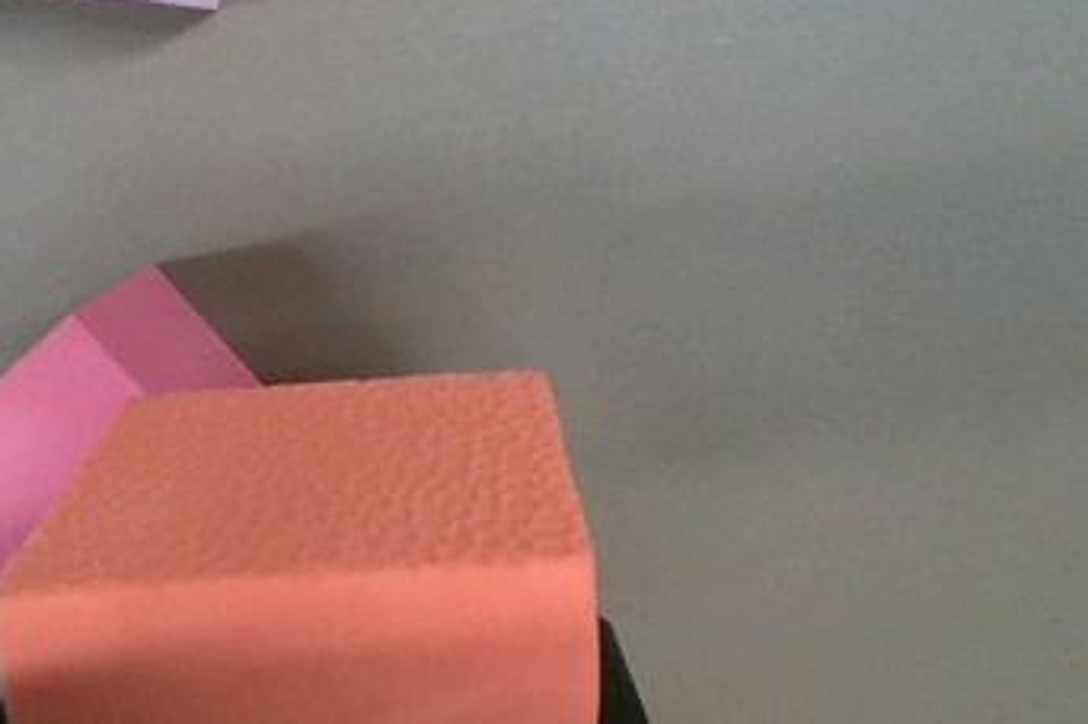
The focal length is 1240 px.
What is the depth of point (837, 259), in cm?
28.7
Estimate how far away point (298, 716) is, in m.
0.120
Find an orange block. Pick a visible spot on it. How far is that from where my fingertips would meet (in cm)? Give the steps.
Where the fingertips would meet: pixel (331, 668), depth ≈ 16.4 cm
Orange block: pixel (295, 626), depth ≈ 11.9 cm
Forward = object depth - fingertip depth = 11.9 - 16.4 = -4.5 cm
Right of the fingertips ≈ -0.1 cm
Down from the fingertips ≈ -2.0 cm
Straight-line distance = √(forward² + right² + down²) = √((-4.5)² + (-0.1)² + (-2.0)²) = 4.9 cm
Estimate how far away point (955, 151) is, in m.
0.282
